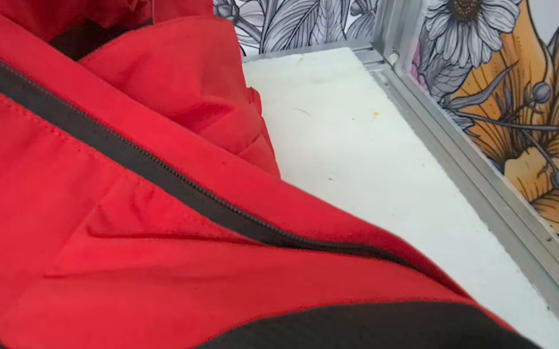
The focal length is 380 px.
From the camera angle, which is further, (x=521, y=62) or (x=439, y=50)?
(x=439, y=50)

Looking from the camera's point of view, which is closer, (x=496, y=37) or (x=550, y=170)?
(x=550, y=170)

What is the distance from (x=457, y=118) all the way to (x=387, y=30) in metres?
0.124

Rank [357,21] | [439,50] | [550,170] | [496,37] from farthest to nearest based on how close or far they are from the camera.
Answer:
[357,21] → [439,50] → [496,37] → [550,170]

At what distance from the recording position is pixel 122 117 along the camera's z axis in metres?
0.112

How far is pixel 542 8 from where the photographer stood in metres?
0.320

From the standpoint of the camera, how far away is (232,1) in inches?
16.33

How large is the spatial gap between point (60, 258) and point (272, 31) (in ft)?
1.311

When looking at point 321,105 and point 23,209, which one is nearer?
point 23,209

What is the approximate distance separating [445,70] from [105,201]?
40.8 cm

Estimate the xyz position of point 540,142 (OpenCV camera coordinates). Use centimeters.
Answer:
(20.1, -2.4, 34.0)

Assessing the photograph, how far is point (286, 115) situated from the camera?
35.6 centimetres

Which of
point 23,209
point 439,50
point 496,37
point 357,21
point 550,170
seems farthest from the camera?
point 357,21

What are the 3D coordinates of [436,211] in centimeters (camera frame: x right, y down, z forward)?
(10.6, 2.5, 28.8)

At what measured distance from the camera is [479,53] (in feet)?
1.263

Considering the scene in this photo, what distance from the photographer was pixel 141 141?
0.110m

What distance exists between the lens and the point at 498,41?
1.195ft

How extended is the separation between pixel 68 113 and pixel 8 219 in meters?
0.034

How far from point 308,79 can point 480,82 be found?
156 mm

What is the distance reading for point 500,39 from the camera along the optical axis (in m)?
0.361

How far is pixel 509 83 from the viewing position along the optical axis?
1.181 feet

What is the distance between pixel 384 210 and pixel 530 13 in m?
0.189

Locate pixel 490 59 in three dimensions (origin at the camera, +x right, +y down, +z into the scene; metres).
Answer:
(0.182, -0.095, 0.374)
